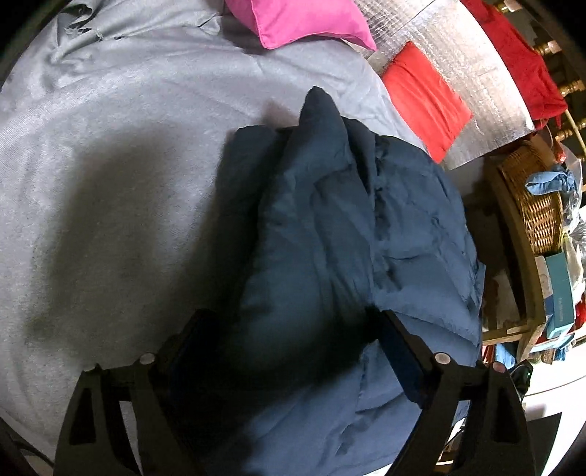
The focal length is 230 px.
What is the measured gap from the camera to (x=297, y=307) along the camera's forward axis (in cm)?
9.3

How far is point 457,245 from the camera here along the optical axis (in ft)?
0.587

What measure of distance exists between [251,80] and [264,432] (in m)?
0.302

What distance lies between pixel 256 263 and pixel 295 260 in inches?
0.67

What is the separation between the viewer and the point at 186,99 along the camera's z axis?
0.467ft

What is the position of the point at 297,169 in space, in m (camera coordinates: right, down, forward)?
(0.003, -0.043, 0.113)

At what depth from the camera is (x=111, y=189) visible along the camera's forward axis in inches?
3.79

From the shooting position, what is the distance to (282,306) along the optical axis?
0.091m

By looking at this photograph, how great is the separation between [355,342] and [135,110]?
0.702ft

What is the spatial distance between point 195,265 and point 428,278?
145 mm

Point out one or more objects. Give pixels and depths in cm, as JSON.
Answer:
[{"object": "grey bed", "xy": [109, 175], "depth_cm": 9.7}, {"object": "folded navy jacket", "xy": [351, 234], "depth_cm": 11.1}]

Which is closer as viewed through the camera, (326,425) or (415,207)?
(326,425)

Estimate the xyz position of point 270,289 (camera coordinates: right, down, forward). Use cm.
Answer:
(-0.9, 1.6, 9.2)

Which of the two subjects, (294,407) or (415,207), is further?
(415,207)

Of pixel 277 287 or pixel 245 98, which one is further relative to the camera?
pixel 245 98

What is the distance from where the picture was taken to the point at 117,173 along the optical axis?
0.328 feet

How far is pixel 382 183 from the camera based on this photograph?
5.81 inches

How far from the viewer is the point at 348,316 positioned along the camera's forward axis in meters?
0.102
